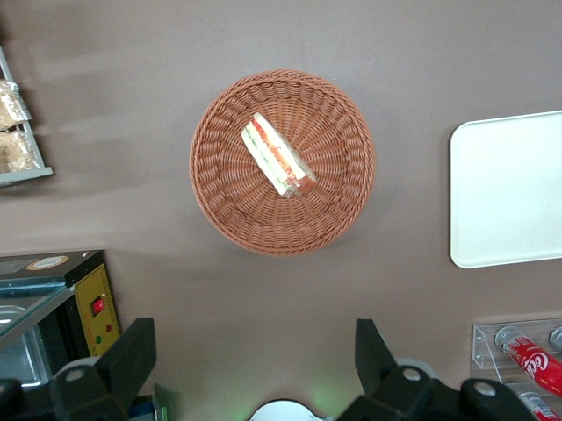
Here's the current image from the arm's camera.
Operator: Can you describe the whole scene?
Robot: A grey surface is seen from above, with a round woven basket holding a wrapped sandwich near the middle and a pale rectangular tray to the right. A black and yellow appliance with a red switch is at the lower left, red bottles lie in a clear holder at the lower right, and some wrapped food sits on a rack at the upper left. Two black gripper fingers reach in from the bottom edge.
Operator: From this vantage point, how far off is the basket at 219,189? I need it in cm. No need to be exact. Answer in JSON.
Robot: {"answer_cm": 59}
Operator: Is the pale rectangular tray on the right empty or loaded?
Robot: Empty, as far as can be seen
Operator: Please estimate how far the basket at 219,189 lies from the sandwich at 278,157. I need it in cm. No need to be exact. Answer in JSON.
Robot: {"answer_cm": 15}
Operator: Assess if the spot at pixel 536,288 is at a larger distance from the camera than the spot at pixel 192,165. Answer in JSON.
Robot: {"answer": true}
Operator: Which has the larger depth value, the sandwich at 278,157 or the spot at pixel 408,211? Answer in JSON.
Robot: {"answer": "spot at pixel 408,211"}
